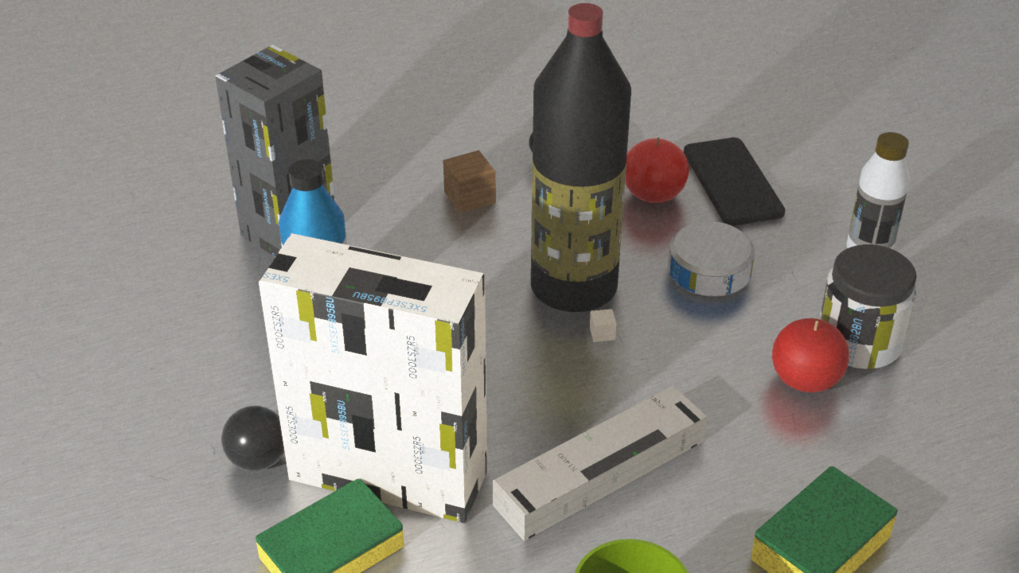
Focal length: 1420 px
Question: camera-to-cube at column 470, row 181 minus camera-to-spot at pixel column 599, row 569, in m? Reply in plain English.
Answer: by 0.41 m

Question: At what distance from the camera does the phone at column 734, row 181 appear, in m? Reply in plain English.
Answer: It's about 1.54 m away.

Question: What is the distance between the camera and the box at column 271, row 135, in m? Reply in plain English.
Answer: Depth: 1.35 m.

Question: Say the depth of the spot at pixel column 941, row 473. Report lengths in m. Reply in plain English.
Answer: I'd estimate 1.24 m.

